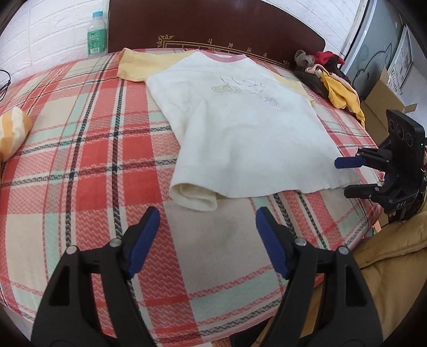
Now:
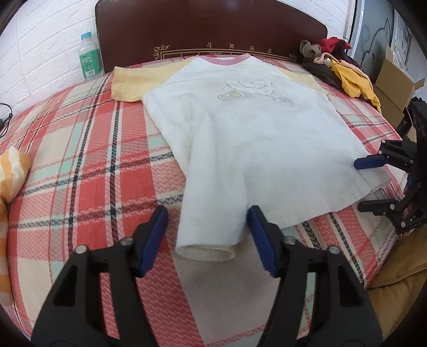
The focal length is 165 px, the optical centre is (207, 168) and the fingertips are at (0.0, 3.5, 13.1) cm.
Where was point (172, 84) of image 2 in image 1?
[173, 71]
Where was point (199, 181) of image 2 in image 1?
[191, 152]
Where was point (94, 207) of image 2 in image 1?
[96, 164]
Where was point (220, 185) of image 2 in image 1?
[208, 157]
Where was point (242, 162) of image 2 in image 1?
[228, 143]
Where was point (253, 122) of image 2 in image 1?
[241, 113]
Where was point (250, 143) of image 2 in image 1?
[236, 129]
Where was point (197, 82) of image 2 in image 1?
[195, 73]
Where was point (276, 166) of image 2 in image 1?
[256, 149]
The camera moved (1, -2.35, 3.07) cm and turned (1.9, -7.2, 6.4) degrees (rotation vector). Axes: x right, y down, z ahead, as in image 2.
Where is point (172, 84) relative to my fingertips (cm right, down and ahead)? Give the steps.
In image 1: (173, 71)
Lens distortion: too large to triangulate
Depth ≈ 24.1 cm
Right of the camera ≈ -5.8 cm
Down from the camera ≈ -13.8 cm
From the fingertips = (right, down, depth) - fingertips = (-5.8, -13.8, 24.1) - (0.0, 3.5, 13.1) = (-5.8, -17.3, 11.0) cm
Between the fingers? no
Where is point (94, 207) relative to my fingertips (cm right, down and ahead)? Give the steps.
In image 1: (96, 164)
Lens distortion: too large to triangulate
Depth ≈ 12.1 cm
Right of the camera ≈ -10.2 cm
Down from the camera ≈ 3.6 cm
From the fingertips = (right, down, depth) - fingertips = (-10.2, 3.6, 12.1) - (0.0, 3.5, 13.1) = (-10.2, 0.1, -1.0) cm
Between the fingers? no
